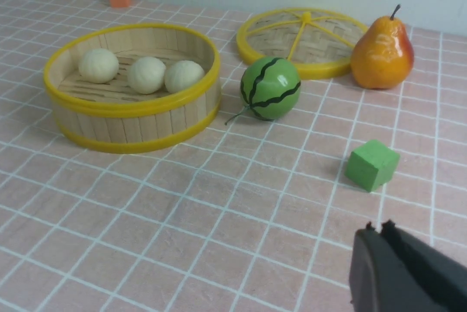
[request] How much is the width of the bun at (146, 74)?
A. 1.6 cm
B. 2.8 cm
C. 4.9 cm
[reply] C
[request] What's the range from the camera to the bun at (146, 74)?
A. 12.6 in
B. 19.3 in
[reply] B
